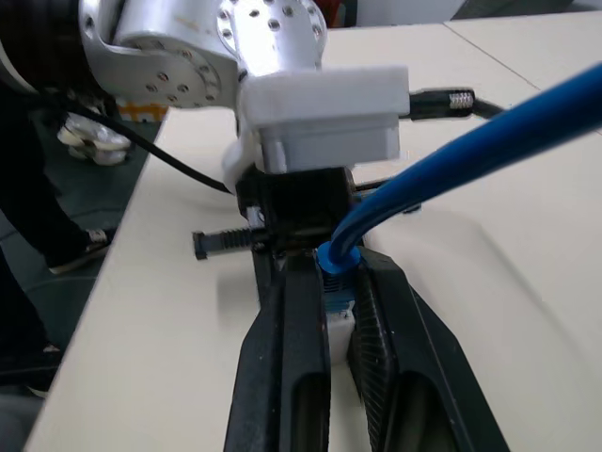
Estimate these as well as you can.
[request] Determine the distance from the spot at column 359, row 121 to the spot at column 225, row 98. Give it in cm.
[reply] 11.0
[request] Determine the distance from the spot at column 341, row 282 to the spot at column 322, row 203. Give it in cm.
[reply] 7.3
[request] Determine the distance from the spot at column 123, row 224 to the spot at column 356, row 282. Give it in cm.
[reply] 23.1
